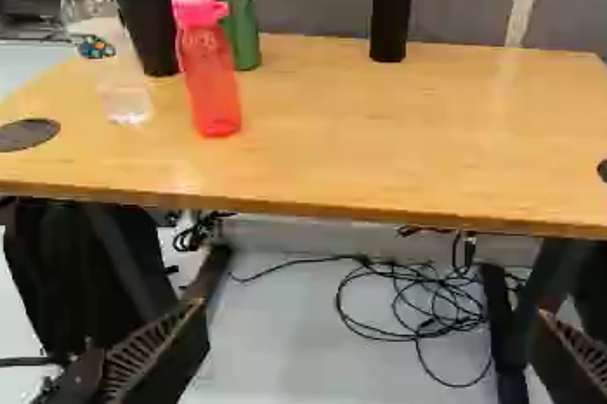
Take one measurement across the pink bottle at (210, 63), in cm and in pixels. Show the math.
Physical span ~ 6.5 cm
Edges: (180, 67), (230, 61)
Apparent span = sqrt((230 - 180)**2 + (67 - 61)**2) = 50 px
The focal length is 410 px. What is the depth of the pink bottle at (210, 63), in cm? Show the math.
Distance = focal length * physical span / apparent span = 410 * 6.5 / 50 = 53.3 cm
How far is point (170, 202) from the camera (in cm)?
50.0
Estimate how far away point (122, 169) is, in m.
0.53
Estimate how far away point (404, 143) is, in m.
0.60
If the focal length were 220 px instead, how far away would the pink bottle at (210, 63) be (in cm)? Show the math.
Distance = focal length * physical span / apparent span = 220 * 6.5 / 50 = 28.6 cm
